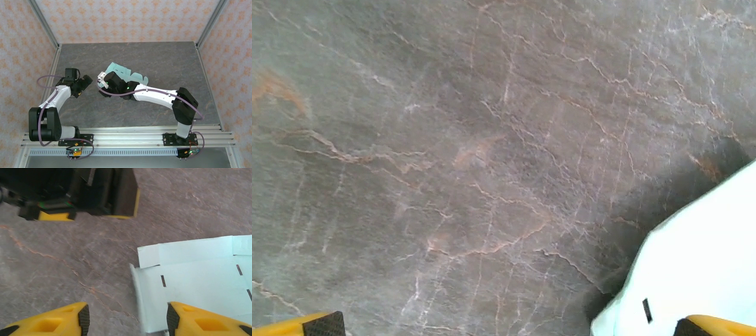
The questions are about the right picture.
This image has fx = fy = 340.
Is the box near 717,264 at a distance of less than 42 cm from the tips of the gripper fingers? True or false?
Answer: True
